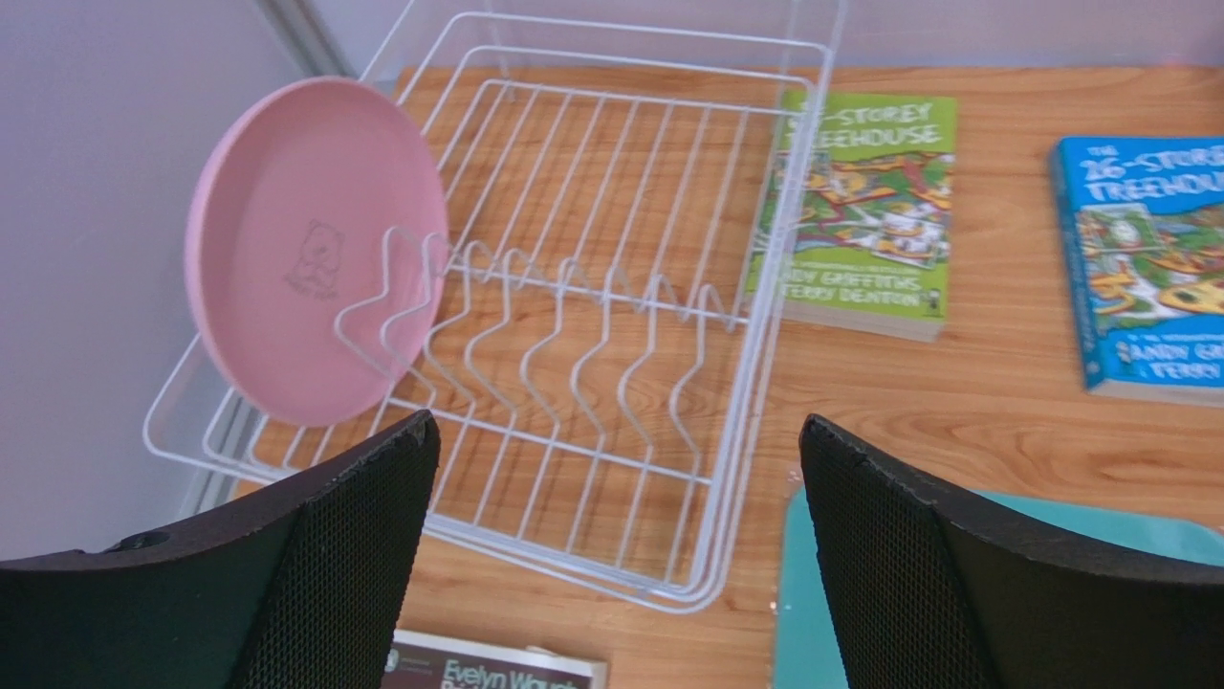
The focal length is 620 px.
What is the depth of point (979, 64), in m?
0.518
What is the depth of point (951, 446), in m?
0.384
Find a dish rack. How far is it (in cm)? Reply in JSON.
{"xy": [601, 121], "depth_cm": 53.9}
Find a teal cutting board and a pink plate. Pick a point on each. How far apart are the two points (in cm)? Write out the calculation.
Teal cutting board: at (1179, 539), depth ~ 34.6 cm
Pink plate: at (320, 170), depth ~ 35.1 cm
Difference across the image ~ 52.8 cm
Depth difference = 35.1 - 34.6 = 0.5 cm
Straight-line distance = sqrt(difference across the image**2 + depth difference**2) = sqrt(52.8**2 + 0.5**2) = 52.8 cm
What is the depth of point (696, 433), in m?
0.406
